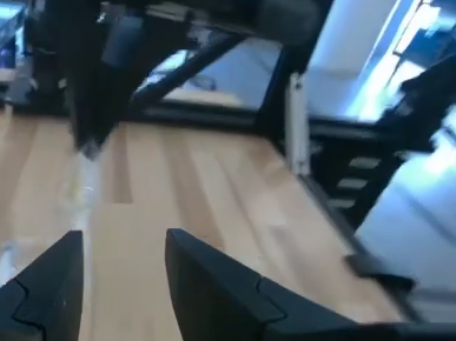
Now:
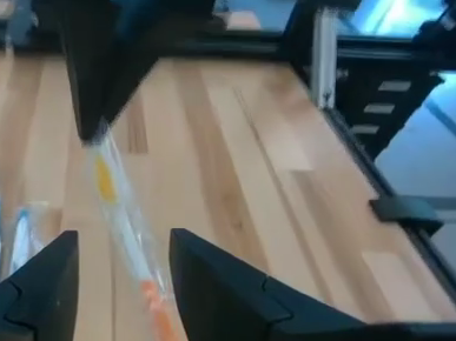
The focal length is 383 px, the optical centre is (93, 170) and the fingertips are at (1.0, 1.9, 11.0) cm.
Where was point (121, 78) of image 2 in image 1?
[111, 102]
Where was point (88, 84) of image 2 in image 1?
[83, 97]
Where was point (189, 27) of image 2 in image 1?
[165, 45]
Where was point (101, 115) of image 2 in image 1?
[92, 136]
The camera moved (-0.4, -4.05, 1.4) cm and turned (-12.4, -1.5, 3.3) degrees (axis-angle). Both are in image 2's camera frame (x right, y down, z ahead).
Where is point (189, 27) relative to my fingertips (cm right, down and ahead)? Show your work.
Same point in image 1: (165, 45)
Lens distortion: small
Without the rotation = (165, 45) rotated by (12.4, 1.5, -3.3) degrees = (173, -61)
Disparity in y = -61 - 27 = -88 px
Pixels from centre = -61 - 170 = -231 px
Depth = (focal length * move down - pixels from centre * move ahead) / disparity = (383 * (-4.05) - (-231) * 1.4) / (-88) = (-1551.15 - (-323.4)) / (-88) = -1227.75 / (-88) = 14.0 cm
Right of the camera = (x - centre x) * depth / focal length = (189 - 93) * 14.0 / 383 = 3.5 cm
Down from the camera = (y - centre y) * depth / focal length = (27 - 170) * 14.0 / 383 = -5.2 cm
From the fingertips = (right, down, depth) - fingertips = (3.5, -5.2, 14.0) - (1.0, 1.9, 11.0) = (2.5, -7.1, 3.0) cm
Between the fingers? no
